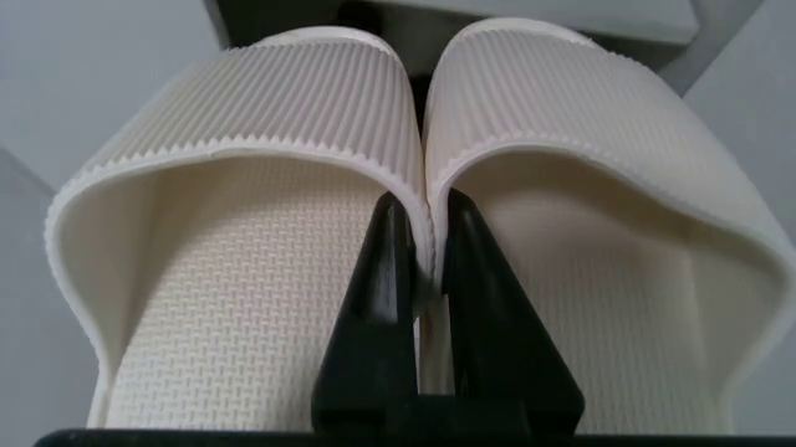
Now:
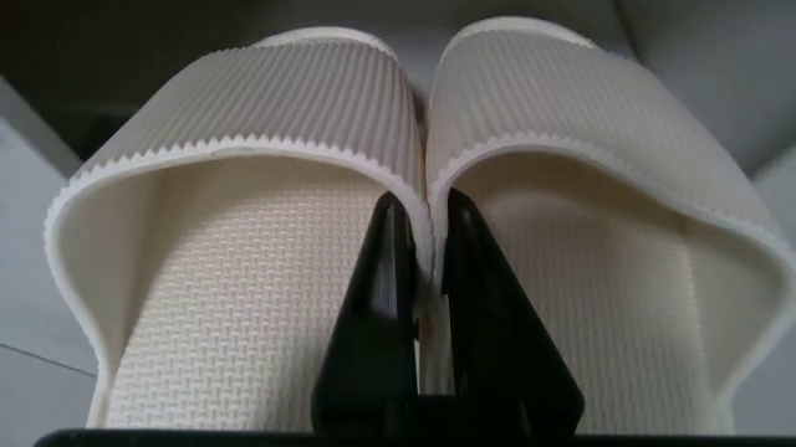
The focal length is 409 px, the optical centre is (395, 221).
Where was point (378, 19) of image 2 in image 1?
out of view
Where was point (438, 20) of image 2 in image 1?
out of view
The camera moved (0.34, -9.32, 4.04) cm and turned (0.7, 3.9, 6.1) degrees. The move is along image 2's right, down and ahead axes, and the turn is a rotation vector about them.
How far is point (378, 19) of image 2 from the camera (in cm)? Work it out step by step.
Match in image 1: out of view, so can't triangulate
Estimated depth ≈ 24.9 cm
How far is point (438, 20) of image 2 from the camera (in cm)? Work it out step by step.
Match in image 1: out of view, so can't triangulate
Estimated depth ≈ 25.1 cm
